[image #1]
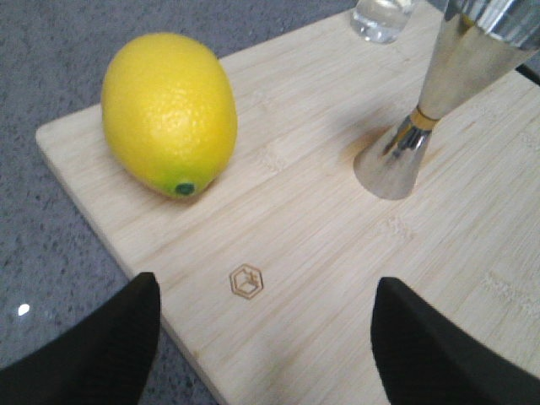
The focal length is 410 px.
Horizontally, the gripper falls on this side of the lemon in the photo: right
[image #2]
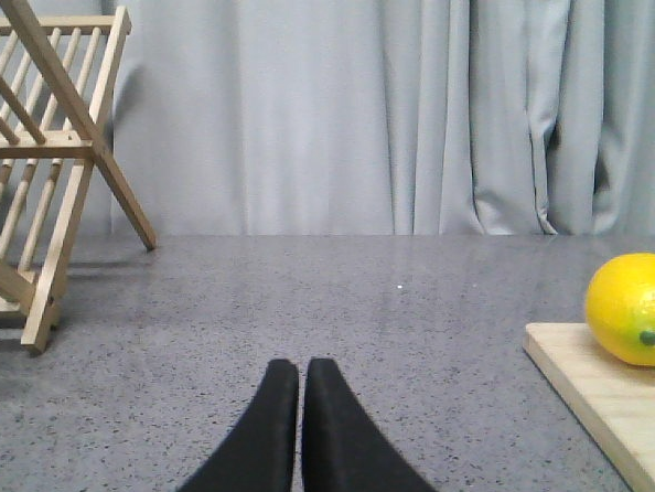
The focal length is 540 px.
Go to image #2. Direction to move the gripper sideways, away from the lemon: left.
